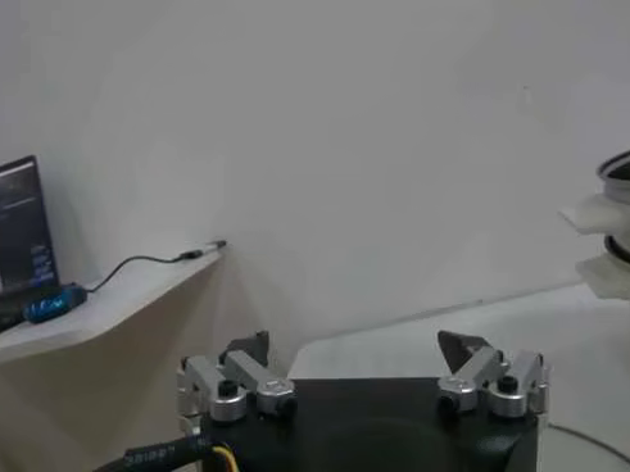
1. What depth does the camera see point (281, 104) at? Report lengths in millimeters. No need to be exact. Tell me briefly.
The photo places point (281, 104) at a depth of 711 millimetres.
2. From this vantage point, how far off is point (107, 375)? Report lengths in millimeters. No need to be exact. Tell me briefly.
The depth of point (107, 375) is 890 millimetres.
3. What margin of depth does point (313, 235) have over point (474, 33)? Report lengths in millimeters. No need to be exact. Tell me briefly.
The extra depth of point (313, 235) over point (474, 33) is 115 millimetres.
